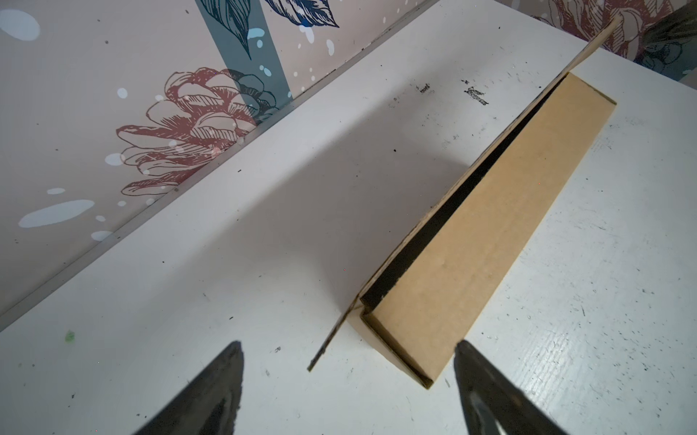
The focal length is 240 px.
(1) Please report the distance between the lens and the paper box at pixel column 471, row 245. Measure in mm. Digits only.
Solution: 160
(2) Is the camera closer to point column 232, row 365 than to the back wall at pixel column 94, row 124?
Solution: yes
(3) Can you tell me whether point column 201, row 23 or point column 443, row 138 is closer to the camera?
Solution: point column 201, row 23
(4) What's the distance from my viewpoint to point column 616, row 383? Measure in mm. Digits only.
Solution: 267
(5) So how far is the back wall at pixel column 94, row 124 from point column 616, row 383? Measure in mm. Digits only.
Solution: 652
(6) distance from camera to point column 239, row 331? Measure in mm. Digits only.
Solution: 294
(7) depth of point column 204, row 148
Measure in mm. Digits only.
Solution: 404
